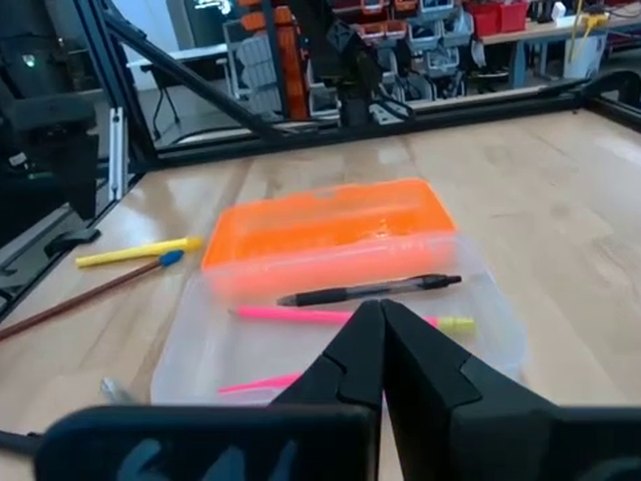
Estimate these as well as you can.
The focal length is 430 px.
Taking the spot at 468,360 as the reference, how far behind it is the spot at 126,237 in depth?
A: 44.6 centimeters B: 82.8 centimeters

A

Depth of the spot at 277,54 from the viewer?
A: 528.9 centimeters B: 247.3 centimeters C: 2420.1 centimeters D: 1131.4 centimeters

B

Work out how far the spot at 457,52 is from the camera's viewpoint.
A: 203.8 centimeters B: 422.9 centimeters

A

